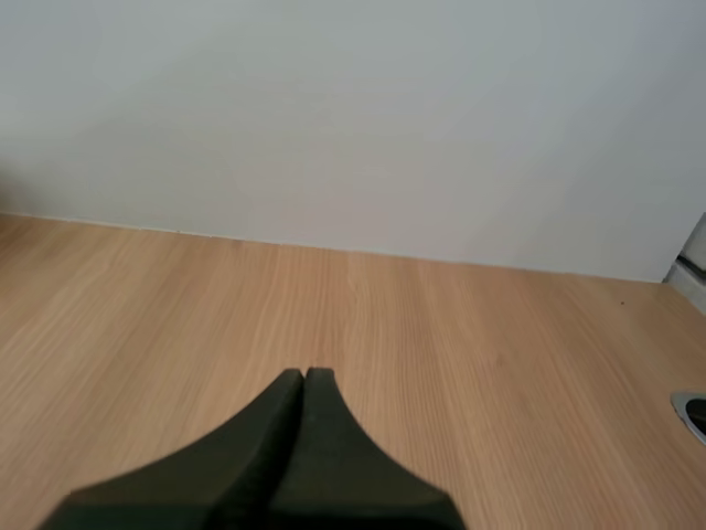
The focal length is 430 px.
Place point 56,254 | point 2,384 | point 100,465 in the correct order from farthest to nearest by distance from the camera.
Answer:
point 56,254, point 2,384, point 100,465

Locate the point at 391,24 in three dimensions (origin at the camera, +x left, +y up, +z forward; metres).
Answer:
(-0.032, 0.224, 0.389)

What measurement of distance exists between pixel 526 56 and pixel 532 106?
0.159 ft

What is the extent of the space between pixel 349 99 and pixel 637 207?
1.171 ft

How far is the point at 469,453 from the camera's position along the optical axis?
0.305 meters

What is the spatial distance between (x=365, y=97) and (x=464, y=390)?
0.959ft

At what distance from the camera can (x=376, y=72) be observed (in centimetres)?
41.2

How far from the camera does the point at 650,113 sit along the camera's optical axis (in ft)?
1.436

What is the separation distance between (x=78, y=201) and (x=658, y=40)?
2.052 feet

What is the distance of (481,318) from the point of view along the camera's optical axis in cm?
44.4

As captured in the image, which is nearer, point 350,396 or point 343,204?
point 350,396

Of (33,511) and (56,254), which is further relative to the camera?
(56,254)

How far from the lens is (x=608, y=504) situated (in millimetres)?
284

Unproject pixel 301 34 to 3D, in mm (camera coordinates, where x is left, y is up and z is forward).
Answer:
(50, 217, 393)

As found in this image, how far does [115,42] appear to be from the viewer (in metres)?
0.394

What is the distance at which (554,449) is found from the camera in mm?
316

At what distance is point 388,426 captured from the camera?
0.316 metres

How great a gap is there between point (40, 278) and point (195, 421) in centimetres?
24.1

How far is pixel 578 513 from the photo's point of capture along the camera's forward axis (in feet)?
0.906

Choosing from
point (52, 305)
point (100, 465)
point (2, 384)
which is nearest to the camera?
point (100, 465)

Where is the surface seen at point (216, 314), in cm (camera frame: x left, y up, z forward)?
(13.0, -4.2, 39.8)

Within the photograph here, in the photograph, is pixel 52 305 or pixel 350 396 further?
pixel 52 305

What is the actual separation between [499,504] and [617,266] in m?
0.392
